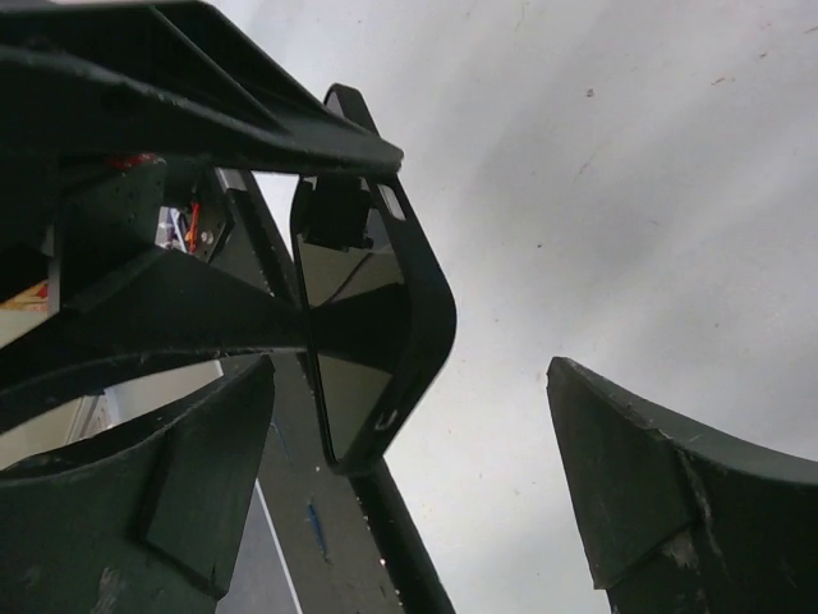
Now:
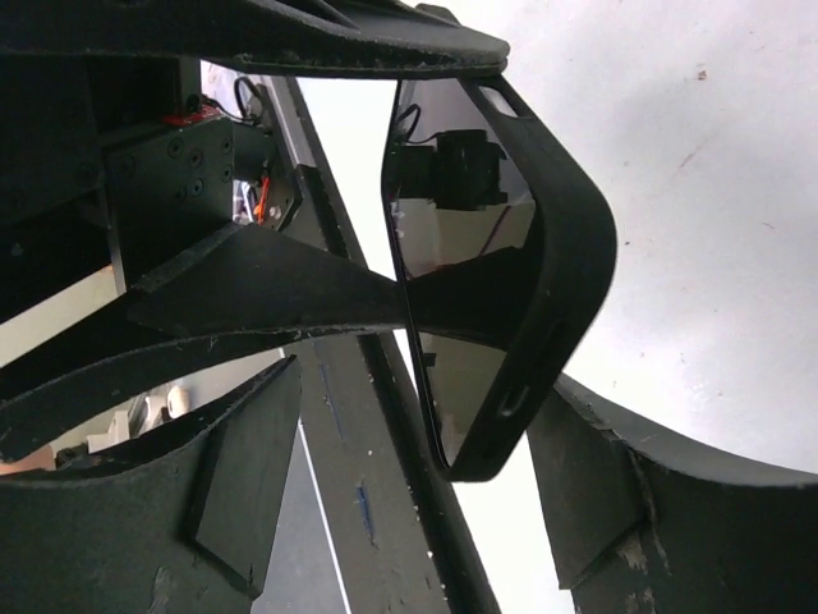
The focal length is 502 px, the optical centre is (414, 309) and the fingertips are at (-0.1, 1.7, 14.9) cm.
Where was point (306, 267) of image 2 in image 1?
[223, 294]
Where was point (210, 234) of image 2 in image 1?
[135, 258]
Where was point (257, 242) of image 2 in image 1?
[179, 267]
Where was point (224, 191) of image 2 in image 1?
[152, 221]
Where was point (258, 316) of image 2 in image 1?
[184, 337]
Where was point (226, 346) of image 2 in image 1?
[155, 363]
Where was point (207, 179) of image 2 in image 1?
[139, 212]
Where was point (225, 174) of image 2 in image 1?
[154, 206]
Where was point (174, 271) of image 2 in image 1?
[105, 293]
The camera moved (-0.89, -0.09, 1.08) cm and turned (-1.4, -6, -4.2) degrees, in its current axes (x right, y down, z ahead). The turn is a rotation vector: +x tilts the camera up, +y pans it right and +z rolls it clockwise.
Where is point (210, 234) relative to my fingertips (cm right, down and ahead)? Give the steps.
Same point in image 1: (135, 258)
Lens distortion: too large to triangulate
Estimated depth ~ 16.3 cm
Right of the camera = (x - centre x) * depth / focal length = (210 - 414) * 16.3 / 502 = -6.6 cm
Down from the camera = (y - centre y) * depth / focal length = (234 - 309) * 16.3 / 502 = -2.4 cm
From the fingertips = (right, down, depth) - fingertips = (-6.6, -2.4, 16.3) - (-0.1, 1.7, 14.9) = (-6.5, -4.1, 1.4) cm
Between the fingers? no
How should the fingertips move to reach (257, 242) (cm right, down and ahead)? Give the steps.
Same point in image 1: (179, 267)
Lens distortion: small, but the shift is too small to rely on once the turn is undone
Estimated depth ~ 16.2 cm
Right of the camera = (x - centre x) * depth / focal length = (257 - 414) * 16.2 / 502 = -5.1 cm
Down from the camera = (y - centre y) * depth / focal length = (242 - 309) * 16.2 / 502 = -2.2 cm
From the fingertips = (right, down, depth) - fingertips = (-5.1, -2.2, 16.2) - (-0.1, 1.7, 14.9) = (-5.0, -3.9, 1.3) cm
Between the fingers? no
